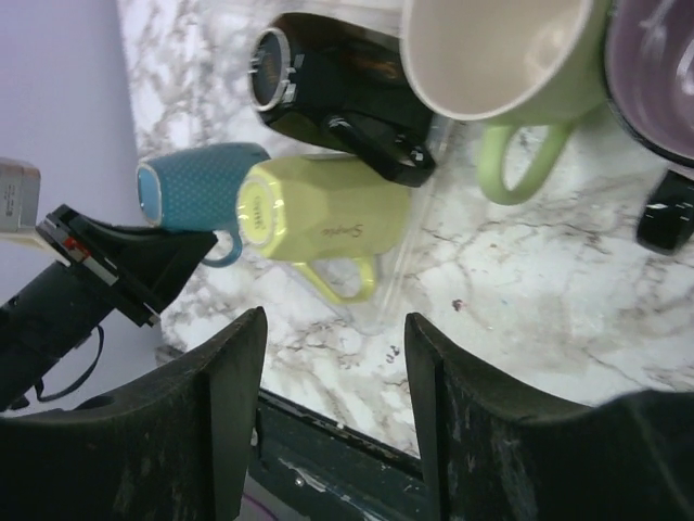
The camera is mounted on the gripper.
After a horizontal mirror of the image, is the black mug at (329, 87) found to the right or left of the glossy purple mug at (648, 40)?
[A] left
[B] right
B
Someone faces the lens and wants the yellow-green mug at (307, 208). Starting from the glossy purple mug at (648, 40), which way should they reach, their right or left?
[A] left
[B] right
B
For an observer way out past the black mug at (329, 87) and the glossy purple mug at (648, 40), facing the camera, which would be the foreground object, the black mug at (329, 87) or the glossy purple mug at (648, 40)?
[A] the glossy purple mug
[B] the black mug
B
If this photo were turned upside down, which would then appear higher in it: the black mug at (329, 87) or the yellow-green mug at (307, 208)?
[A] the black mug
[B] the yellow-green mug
B
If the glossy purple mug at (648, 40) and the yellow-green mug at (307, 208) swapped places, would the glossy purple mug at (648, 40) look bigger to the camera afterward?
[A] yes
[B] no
B
